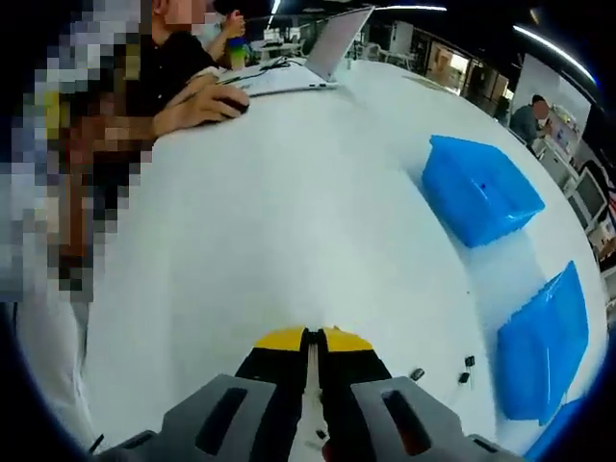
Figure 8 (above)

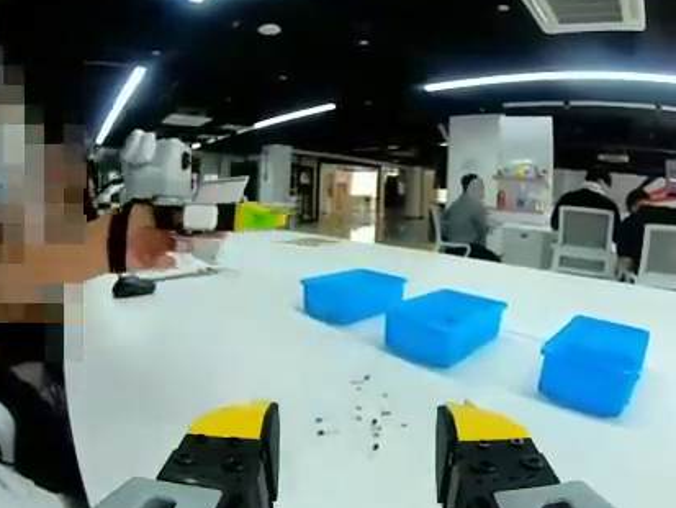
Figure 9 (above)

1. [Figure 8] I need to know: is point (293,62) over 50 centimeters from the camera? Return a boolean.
True
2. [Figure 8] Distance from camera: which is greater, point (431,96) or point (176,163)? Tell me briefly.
Between point (431,96) and point (176,163), the object deeper in the scene is point (431,96).
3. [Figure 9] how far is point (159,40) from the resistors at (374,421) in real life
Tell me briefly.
distance from the resistors at (374,421) to point (159,40) is roughly 402.4 centimeters
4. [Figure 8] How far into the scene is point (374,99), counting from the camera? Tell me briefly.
The camera sees point (374,99) at a depth of 38.6 centimeters.
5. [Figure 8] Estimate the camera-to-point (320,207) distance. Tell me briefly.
Point (320,207) is at a depth of 18.7 centimeters.
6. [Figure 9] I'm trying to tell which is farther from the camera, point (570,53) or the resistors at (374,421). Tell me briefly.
Between point (570,53) and the resistors at (374,421), the one lying at greater depth is point (570,53).
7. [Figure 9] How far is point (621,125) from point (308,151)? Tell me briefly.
Taking depth into account, point (621,125) and point (308,151) are 494.4 centimeters apart.
